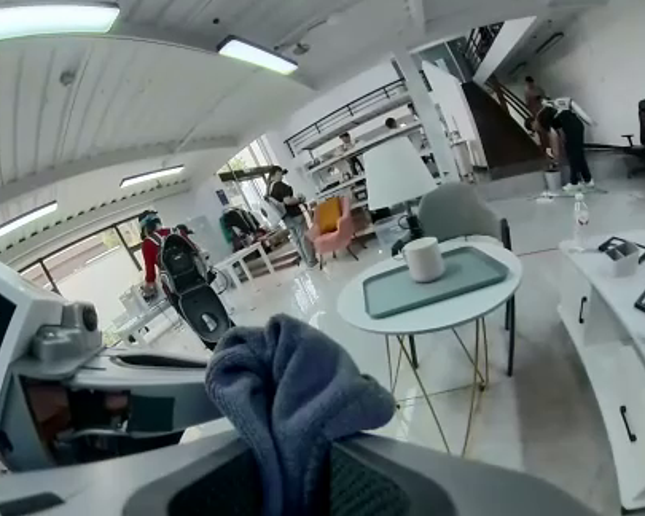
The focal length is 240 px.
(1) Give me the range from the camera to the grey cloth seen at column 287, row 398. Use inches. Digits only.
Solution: 3.3
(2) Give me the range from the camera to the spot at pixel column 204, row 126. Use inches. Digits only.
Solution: 139.1
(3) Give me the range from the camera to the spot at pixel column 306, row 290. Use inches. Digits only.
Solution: 114.4
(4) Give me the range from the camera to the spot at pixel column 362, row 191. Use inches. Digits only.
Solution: 158.1
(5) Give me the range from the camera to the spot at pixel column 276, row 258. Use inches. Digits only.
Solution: 173.2
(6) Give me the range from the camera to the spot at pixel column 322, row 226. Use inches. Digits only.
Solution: 135.3
